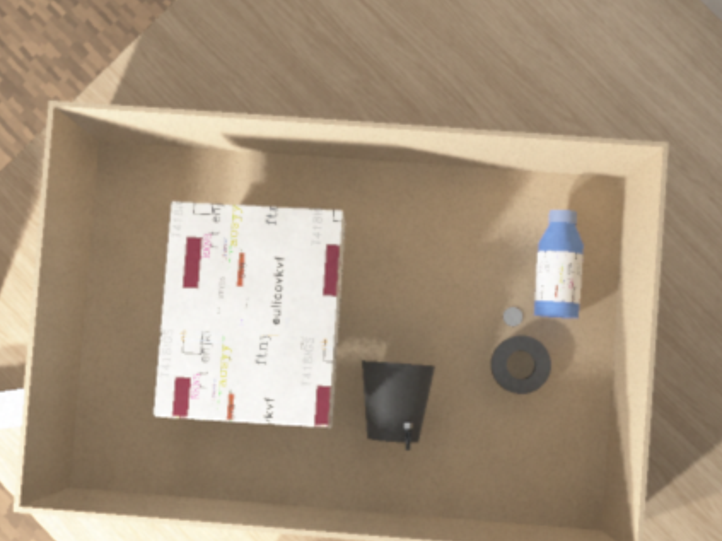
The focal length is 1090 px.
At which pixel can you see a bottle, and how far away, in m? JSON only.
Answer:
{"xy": [558, 267], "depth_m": 1.160}

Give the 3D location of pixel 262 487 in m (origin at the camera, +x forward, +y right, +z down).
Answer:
(1.194, -0.110, 0.240)

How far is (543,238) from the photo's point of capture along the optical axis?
1.18 metres

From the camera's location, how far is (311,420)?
105.5cm

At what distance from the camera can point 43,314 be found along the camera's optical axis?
3.521 ft

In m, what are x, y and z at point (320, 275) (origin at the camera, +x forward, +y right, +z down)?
(1.078, -0.041, 0.005)

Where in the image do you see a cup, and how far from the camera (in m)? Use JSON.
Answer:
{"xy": [395, 398], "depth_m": 1.126}

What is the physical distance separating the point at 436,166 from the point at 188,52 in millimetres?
309

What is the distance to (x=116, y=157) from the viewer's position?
1.23 m

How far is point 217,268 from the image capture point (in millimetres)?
1083

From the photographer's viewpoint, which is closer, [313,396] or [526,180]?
[313,396]

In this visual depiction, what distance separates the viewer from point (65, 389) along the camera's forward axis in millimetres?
1163

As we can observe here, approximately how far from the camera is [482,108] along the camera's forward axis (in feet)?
4.03

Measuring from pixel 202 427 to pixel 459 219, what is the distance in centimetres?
36.9

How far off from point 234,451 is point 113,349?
0.583 ft

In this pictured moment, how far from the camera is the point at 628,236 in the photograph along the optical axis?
116.8 centimetres

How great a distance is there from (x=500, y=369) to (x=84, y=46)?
3.590 ft
